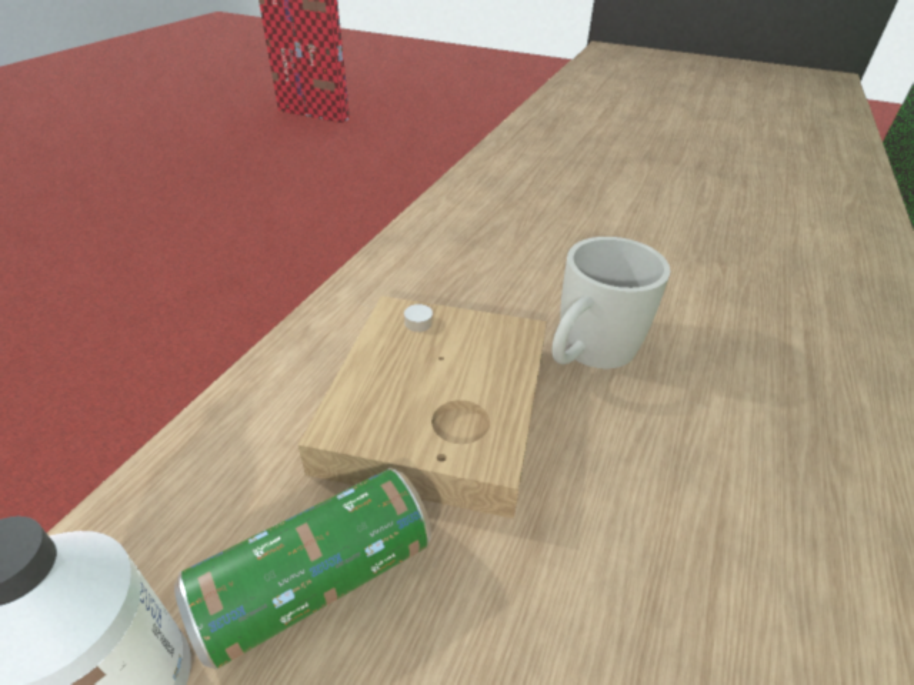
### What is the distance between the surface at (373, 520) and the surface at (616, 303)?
0.245 metres

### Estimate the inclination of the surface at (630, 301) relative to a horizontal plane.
89 deg

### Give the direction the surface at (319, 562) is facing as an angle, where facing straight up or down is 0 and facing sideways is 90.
38 deg

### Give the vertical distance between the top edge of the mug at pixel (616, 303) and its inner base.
0.085 metres

